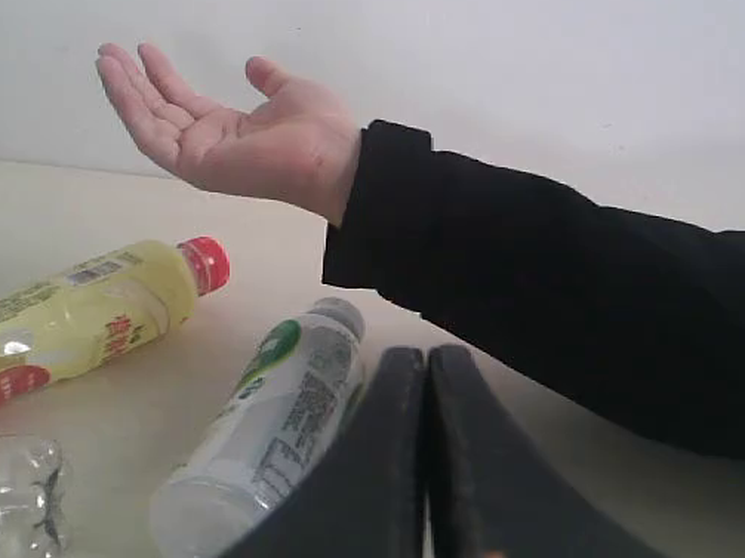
Input: Do you see a black sleeve anywhere? (Y/N)
Output: Y
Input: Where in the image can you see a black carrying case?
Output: There isn't a black carrying case in this view.
